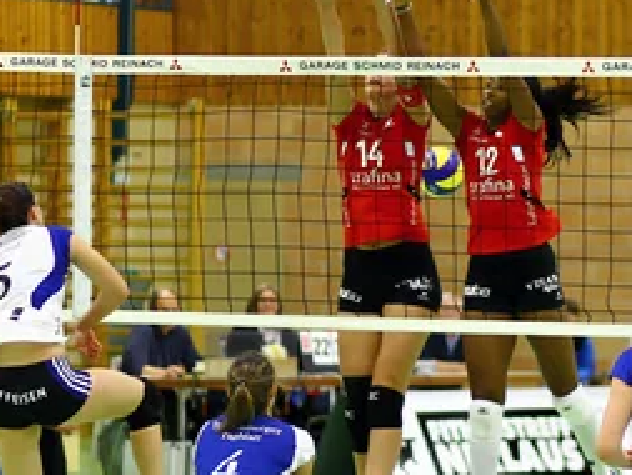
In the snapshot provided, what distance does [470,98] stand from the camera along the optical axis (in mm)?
25064

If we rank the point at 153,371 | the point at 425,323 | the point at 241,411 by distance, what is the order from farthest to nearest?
the point at 153,371 > the point at 425,323 > the point at 241,411

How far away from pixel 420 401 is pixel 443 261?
594 centimetres

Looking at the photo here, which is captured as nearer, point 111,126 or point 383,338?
point 383,338

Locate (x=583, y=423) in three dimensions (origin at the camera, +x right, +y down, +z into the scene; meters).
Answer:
(1.35, 0.94, 12.49)

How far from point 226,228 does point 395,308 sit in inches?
547

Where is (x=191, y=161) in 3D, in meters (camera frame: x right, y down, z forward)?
(-1.36, -0.83, 27.28)

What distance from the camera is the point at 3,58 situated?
1245 centimetres

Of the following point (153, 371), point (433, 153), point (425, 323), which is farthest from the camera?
point (433, 153)

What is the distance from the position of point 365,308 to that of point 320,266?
1499cm

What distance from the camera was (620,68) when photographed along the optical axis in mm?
11597

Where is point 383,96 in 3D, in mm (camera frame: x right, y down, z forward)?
(333, -695, 12295)

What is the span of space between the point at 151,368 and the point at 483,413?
8.19 m

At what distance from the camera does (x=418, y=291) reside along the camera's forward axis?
39.9ft

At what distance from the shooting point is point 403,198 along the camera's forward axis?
40.1 feet

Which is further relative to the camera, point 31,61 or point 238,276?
point 238,276

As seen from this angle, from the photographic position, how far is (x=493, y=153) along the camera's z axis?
1224cm

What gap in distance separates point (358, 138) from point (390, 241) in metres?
0.54

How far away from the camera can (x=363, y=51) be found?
90.5 ft

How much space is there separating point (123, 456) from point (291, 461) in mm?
12483

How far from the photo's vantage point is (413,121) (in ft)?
40.7

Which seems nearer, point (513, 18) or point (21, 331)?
point (21, 331)

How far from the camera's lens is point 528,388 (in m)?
24.3
